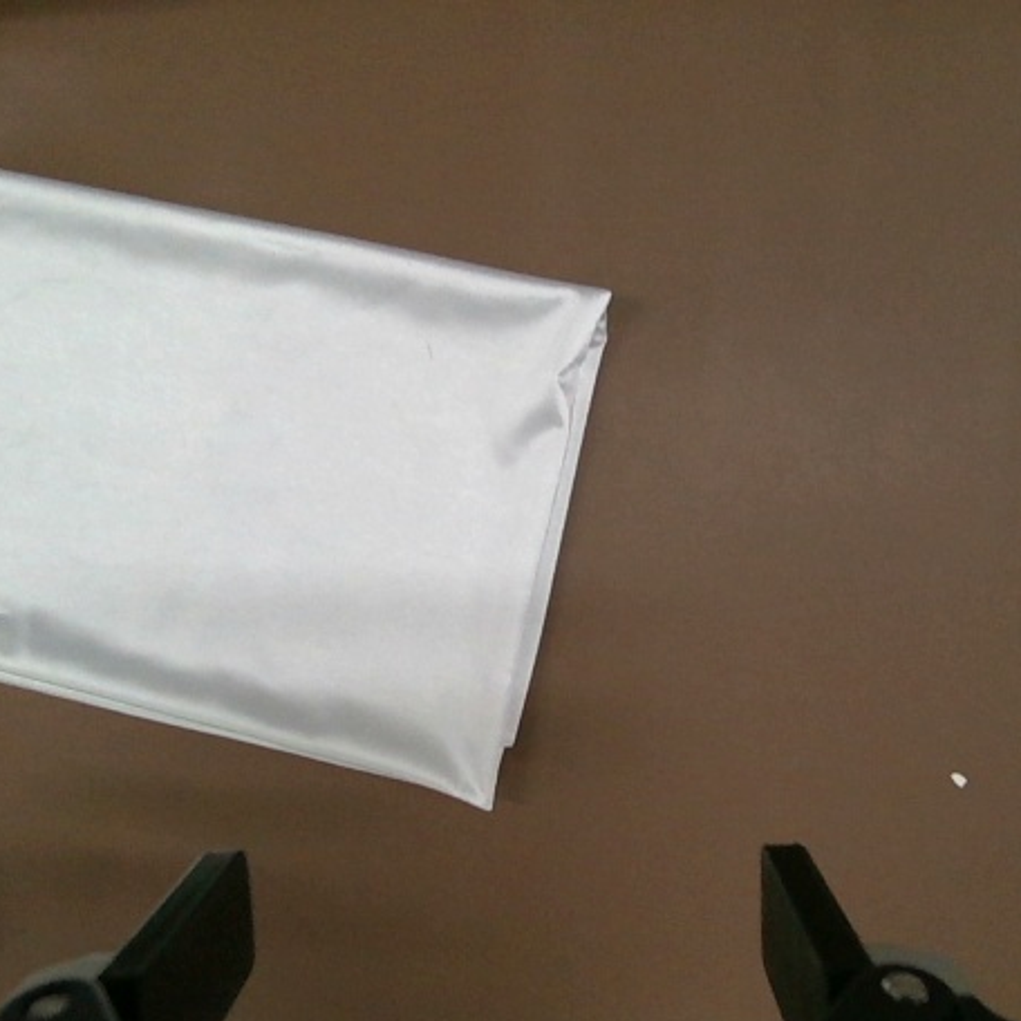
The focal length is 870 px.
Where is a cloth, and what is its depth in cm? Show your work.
Location: (189, 469)
Endpoints: (130, 712), (228, 218)
Size in pixels = sqrt((228 - 130)^2 + (712 - 218)^2) = 504 px
True size: about 34.4 cm
Depth = focal length * true size / size in pixels = 870 * 34.4 / 504 = 59.4 cm
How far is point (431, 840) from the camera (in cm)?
59.1
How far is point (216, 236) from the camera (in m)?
0.58
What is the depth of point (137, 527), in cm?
59.4
